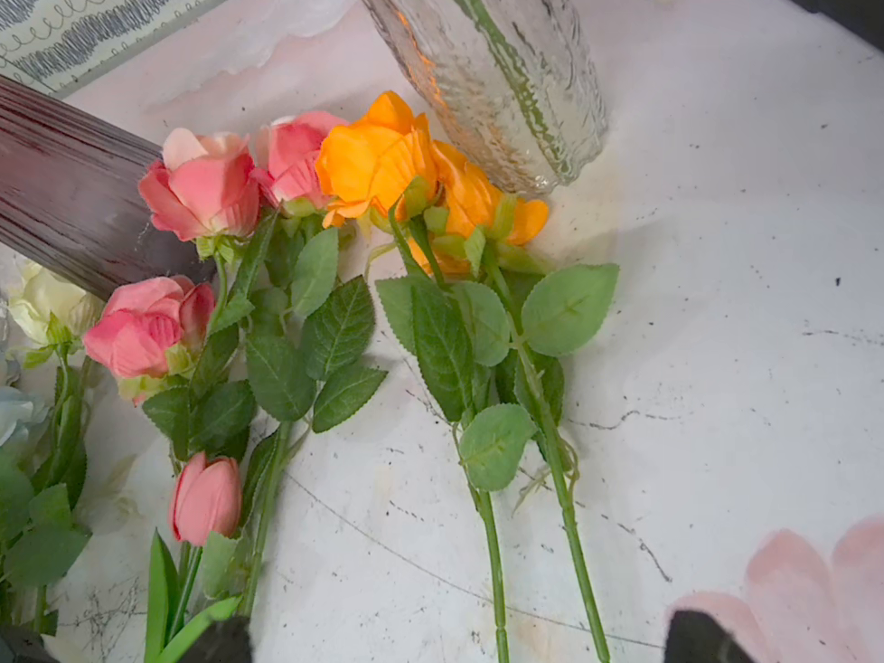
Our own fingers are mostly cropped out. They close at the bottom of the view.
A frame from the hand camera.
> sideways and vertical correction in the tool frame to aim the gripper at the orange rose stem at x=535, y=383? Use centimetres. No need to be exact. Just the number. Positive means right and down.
[3, 6]
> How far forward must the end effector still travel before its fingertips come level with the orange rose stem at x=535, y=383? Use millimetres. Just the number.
160
